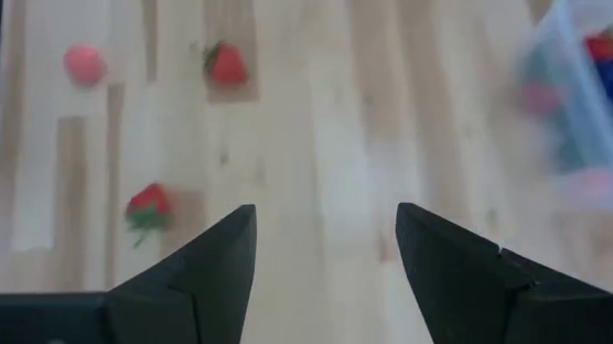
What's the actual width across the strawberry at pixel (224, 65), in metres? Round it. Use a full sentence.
The span of the strawberry at pixel (224, 65) from edge to edge is 0.03 m.

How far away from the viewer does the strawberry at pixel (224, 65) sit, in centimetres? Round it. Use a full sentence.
The range from the camera to the strawberry at pixel (224, 65) is 30 cm.

